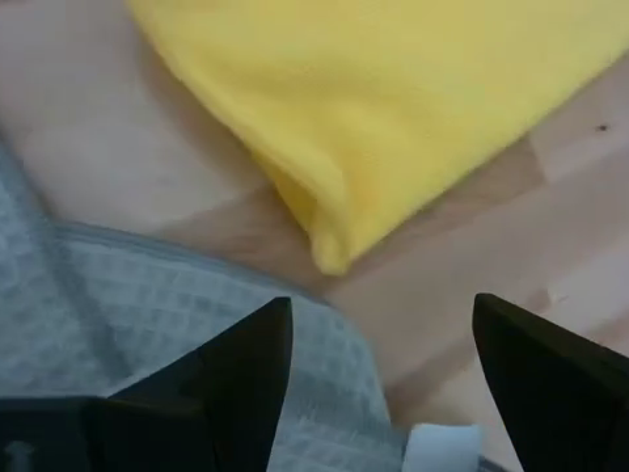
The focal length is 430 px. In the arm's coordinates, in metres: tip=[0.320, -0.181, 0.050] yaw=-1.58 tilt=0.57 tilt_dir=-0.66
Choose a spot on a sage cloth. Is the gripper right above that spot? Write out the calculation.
Sage cloth: pixel (37, 289)
Where the gripper would land: (327, 305)
Offset right in the image ≈ -0.087 m
Offset up in the image ≈ 0.006 m
Image right, in the arm's axes = (cos(yaw), sin(yaw)) = (cos(-1.58), sin(-1.58)) = (-0.009, -1.000)
Image up, in the arm's axes = (-sin(yaw), cos(yaw)) = (1.000, -0.009)
Move = offset right × image right + offset up × image up = -0.087 × (-0.009, -1.000) + 0.006 × (1.000, -0.009) = (0.007, 0.087) m
Target = tip + move = (0.320, -0.181) + (0.007, 0.087) = (0.327, -0.094) m
Distance to move = √(0.007² + 0.087²) = 0.087 m
Lined up (within 0.02 m)? 0.087 ≥ 0.02, so no
